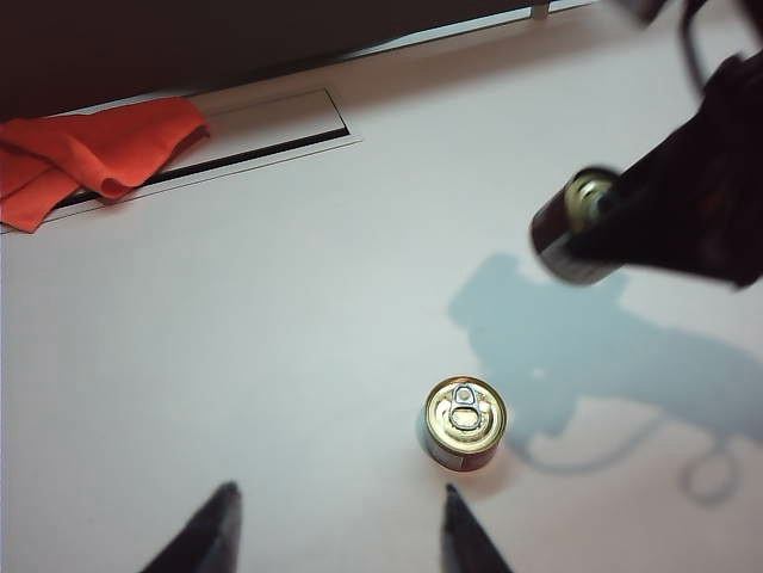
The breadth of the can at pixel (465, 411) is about 5.3 cm.
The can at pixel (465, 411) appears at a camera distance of 35.9 cm.
